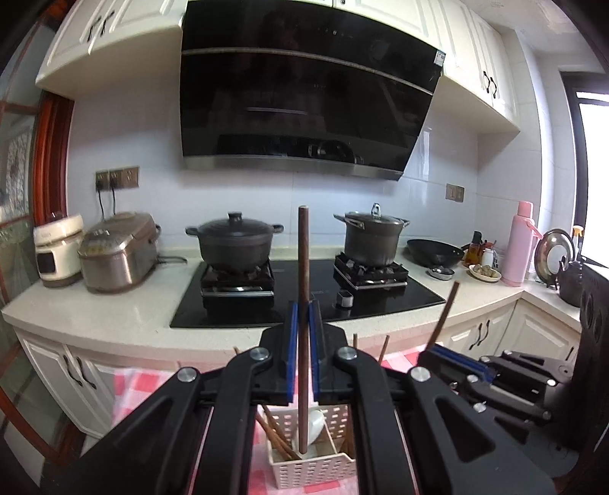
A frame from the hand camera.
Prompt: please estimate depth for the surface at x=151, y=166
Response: Its depth is about 0.791 meters.

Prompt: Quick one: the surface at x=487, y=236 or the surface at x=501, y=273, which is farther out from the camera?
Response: The surface at x=487, y=236 sits farther back.

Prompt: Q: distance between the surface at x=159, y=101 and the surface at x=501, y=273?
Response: approx 1.740 meters

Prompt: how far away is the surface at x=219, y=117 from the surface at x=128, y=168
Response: That's roughly 0.499 meters.

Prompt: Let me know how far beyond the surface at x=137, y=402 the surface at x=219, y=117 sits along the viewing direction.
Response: Looks like 0.328 meters.

